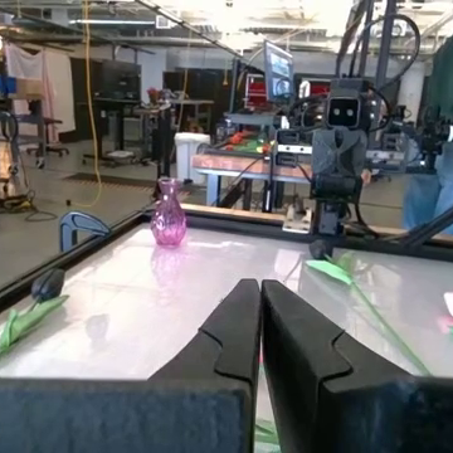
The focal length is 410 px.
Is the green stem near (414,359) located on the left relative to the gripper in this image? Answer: Nope.
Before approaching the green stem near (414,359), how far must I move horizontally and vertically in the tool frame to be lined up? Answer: It's 0.185 metres to the right and 0.214 metres down in the gripper's frame.
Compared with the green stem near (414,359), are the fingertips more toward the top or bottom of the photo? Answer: The fingertips are nearer the top of the photo than the green stem near (414,359).
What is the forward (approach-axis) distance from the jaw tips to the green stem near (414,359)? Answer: 0.254 metres in the pointing direction.
